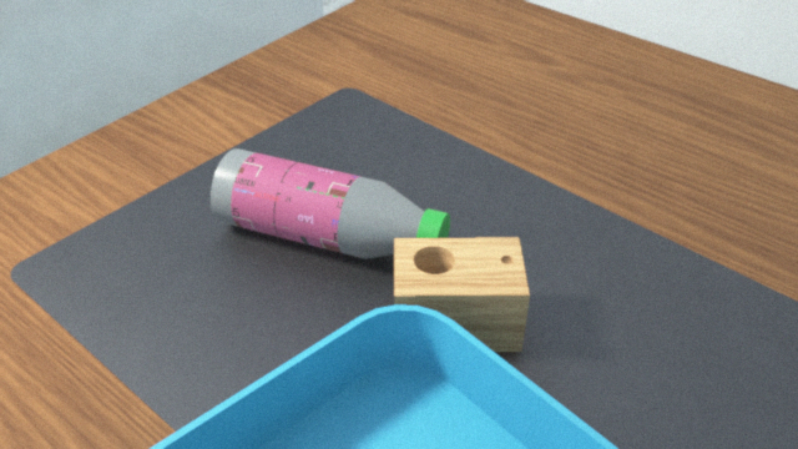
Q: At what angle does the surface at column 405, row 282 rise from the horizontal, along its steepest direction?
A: Approx. 0 degrees.
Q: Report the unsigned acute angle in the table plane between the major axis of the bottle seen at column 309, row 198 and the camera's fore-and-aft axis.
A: Approx. 70 degrees.
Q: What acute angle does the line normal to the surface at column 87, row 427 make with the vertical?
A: Approx. 0 degrees.
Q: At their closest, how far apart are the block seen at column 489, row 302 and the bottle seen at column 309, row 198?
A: Approx. 0.011 m.
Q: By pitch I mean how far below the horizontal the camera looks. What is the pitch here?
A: Approx. 40 degrees.
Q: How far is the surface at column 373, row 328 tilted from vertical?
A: Approx. 0 degrees.
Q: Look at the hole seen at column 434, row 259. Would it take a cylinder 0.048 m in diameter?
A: No.
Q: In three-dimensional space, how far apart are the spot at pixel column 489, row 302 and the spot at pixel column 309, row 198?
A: Approx. 0.135 m.
